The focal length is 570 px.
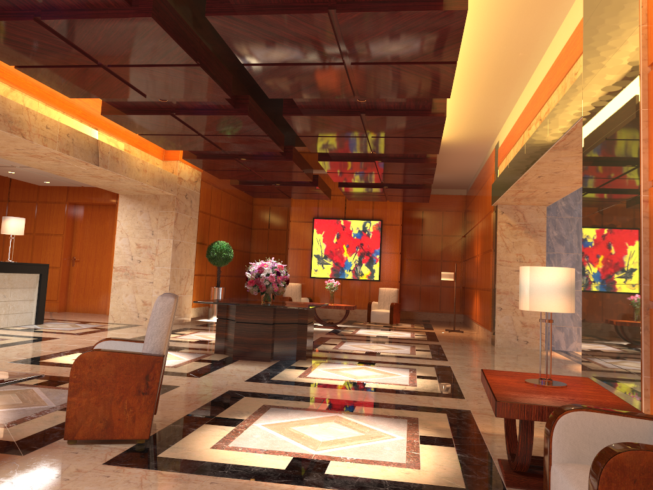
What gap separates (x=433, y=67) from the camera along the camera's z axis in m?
5.65

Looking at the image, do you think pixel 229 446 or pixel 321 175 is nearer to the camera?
pixel 229 446

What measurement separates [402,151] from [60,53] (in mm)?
5359

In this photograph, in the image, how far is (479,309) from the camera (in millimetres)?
12986

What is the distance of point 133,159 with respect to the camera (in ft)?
33.4

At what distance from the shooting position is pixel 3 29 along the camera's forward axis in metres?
5.25

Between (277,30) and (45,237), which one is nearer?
(277,30)

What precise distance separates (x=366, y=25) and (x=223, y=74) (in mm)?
2439

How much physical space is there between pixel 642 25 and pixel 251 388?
457cm

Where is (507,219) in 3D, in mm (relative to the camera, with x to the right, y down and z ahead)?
(3523, -63, 10971)

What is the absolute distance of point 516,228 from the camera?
10.9 m

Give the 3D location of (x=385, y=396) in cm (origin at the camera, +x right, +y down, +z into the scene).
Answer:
(58, 172, 559)

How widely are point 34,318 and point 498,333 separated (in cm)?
876

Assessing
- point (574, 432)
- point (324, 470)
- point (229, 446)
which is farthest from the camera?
point (229, 446)

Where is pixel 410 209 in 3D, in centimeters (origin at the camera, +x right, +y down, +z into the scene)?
(270, -41, 1819)

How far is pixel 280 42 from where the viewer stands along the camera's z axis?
5.23 m

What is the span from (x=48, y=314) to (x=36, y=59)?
28.6 ft

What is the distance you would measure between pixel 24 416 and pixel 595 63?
213 inches

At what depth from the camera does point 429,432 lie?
4.32 m

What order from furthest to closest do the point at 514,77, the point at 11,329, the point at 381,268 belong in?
1. the point at 381,268
2. the point at 11,329
3. the point at 514,77

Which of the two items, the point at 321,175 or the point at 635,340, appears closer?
the point at 635,340

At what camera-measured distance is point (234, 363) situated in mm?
7152

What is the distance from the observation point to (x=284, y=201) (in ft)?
61.8
